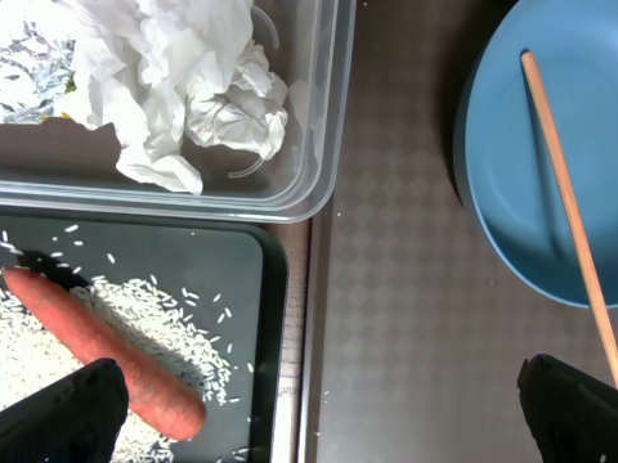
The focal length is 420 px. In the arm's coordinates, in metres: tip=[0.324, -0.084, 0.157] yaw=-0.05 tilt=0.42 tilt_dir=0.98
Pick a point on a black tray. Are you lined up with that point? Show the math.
Black tray: at (211, 257)
Where the gripper would land: (257, 261)
Error right in the image ≈ -0.027 m
Error up in the image ≈ 0.004 m
Image right, in the arm's axes = (cos(yaw), sin(yaw)) = (cos(-0.05), sin(-0.05)) = (0.999, -0.050)
Image up, in the arm's axes = (-sin(yaw), cos(yaw)) = (0.050, 0.999)
Move = error right · image right + error up · image up = -0.027 · (0.999, -0.050) + 0.004 · (0.050, 0.999) = (-0.027, 0.005) m
Target = tip + move = (0.324, -0.084) + (-0.027, 0.005) = (0.297, -0.079) m
Distance to move = √((-0.027)² + 0.005²) = 0.027 m
Lined up (within 0.02 m)? 0.027 ≥ 0.02, so no
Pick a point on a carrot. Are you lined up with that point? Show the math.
Carrot: at (166, 404)
Where the gripper would land: (257, 261)
Error right in the image ≈ -0.051 m
Error up in the image ≈ -0.073 m
Image right, in the arm's axes = (cos(yaw), sin(yaw)) = (cos(-0.05), sin(-0.05)) = (0.999, -0.050)
Image up, in the arm's axes = (-sin(yaw), cos(yaw)) = (0.050, 0.999)
Move = error right · image right + error up · image up = -0.051 · (0.999, -0.050) + (-0.073) · (0.050, 0.999) = (-0.055, -0.070) m
Target = tip + move = (0.324, -0.084) + (-0.055, -0.070) = (0.269, -0.154) m
Distance to move = √((-0.055)² + (-0.070)²) = 0.089 m
Lined up (within 0.02 m)? 0.089 ≥ 0.02, so no
